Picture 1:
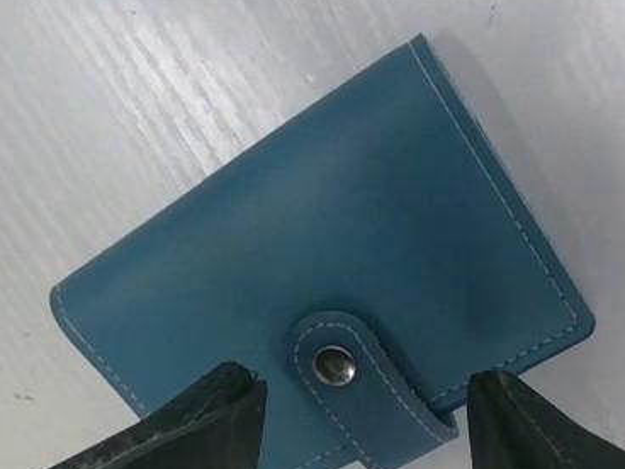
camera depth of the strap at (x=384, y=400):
16.3 cm
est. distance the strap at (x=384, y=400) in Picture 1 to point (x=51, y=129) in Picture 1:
10.2 cm
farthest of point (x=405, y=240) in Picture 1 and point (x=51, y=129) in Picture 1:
point (x=51, y=129) in Picture 1
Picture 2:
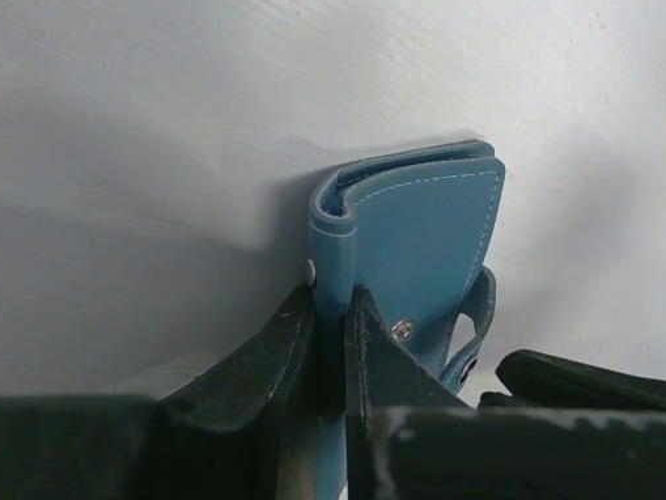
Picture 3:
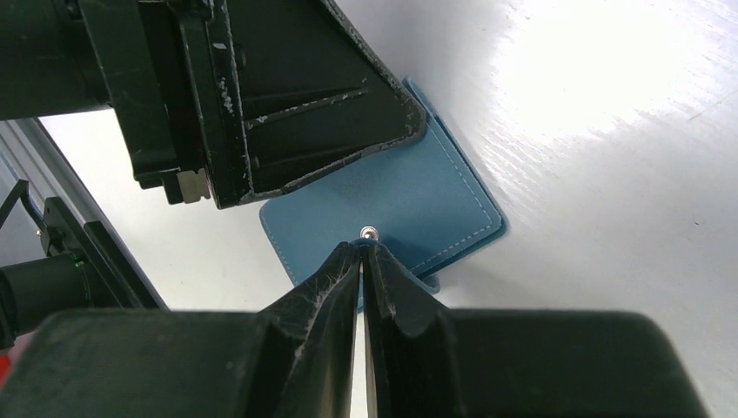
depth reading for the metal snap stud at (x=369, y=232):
18.7 cm
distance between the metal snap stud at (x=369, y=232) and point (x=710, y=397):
14.1 cm
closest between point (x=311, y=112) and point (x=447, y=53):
point (x=311, y=112)
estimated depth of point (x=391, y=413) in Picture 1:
16.4 cm
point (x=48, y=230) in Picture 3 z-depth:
38.6 cm
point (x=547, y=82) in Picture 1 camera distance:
15.6 cm
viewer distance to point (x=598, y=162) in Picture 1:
15.8 cm
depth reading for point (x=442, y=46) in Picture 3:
16.0 cm
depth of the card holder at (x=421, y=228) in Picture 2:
14.9 cm
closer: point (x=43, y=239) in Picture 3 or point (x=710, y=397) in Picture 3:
point (x=710, y=397) in Picture 3
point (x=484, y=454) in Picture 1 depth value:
12.5 cm
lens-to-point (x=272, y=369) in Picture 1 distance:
16.9 cm
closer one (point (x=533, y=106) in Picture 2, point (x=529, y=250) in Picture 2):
point (x=533, y=106) in Picture 2
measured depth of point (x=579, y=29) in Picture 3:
13.4 cm
